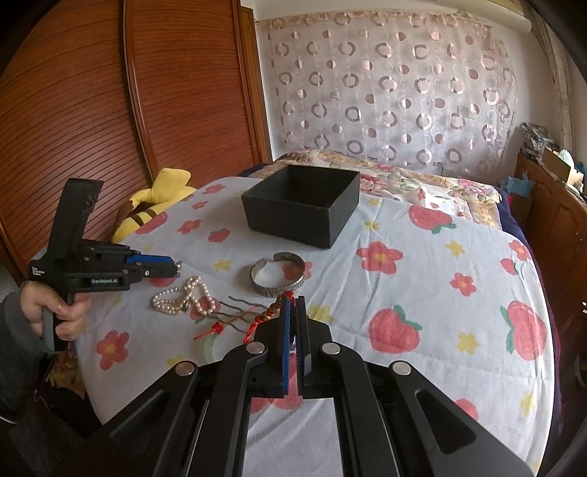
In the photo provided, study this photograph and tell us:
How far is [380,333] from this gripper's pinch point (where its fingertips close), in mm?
98

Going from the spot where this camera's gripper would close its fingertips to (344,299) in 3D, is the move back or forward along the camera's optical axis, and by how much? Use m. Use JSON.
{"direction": "forward", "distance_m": 0.083}

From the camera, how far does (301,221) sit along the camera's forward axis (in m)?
0.266

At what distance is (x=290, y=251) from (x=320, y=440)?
0.212 metres

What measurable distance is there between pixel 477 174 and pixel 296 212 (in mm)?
2056

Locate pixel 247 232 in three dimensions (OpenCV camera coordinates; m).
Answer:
(-0.066, -0.021, 0.323)

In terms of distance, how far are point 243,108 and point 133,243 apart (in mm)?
1131

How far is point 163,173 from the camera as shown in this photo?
2.043ft

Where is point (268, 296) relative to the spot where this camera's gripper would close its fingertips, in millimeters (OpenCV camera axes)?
(-26, 13, 97)

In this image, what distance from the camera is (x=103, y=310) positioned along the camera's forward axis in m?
0.219

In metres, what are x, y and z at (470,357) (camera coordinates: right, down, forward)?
(0.158, 0.098, 0.136)

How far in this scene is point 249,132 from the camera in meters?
1.240

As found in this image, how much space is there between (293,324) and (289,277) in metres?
0.141

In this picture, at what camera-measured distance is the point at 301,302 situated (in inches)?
4.49

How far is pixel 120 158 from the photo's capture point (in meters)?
0.647

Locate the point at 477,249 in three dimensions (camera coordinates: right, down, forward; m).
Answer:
(0.258, 0.003, 0.238)

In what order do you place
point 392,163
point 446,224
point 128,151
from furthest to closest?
point 392,163 → point 128,151 → point 446,224

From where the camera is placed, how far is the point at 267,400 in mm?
143

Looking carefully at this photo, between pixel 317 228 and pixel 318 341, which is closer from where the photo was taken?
pixel 318 341

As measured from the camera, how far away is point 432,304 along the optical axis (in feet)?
0.623

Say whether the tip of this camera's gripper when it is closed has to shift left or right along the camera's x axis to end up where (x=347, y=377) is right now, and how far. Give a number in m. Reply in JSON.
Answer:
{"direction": "right", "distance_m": 0.017}

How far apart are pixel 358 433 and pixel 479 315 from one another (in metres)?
0.216

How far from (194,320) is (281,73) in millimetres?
2333

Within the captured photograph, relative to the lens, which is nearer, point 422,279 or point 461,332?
point 461,332

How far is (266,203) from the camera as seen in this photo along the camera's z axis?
0.277 meters

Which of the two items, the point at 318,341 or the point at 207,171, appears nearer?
the point at 318,341

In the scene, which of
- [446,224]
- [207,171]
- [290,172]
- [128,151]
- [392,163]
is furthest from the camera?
[392,163]
